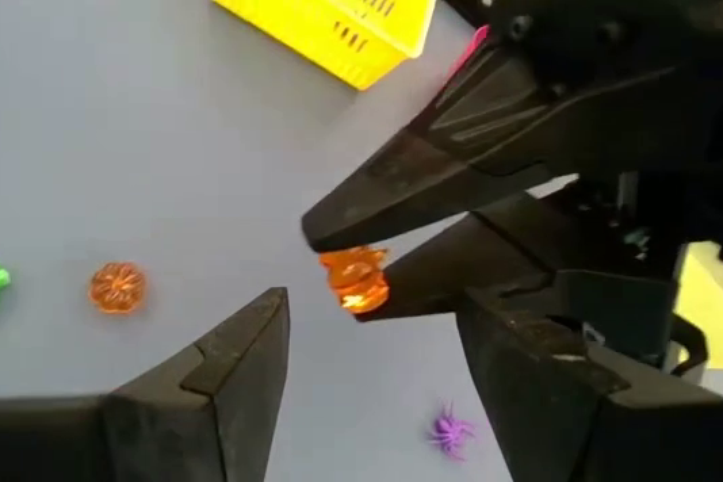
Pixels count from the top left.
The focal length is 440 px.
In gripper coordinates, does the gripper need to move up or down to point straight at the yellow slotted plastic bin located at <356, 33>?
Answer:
up
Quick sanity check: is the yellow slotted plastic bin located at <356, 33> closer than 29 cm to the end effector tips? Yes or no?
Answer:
yes
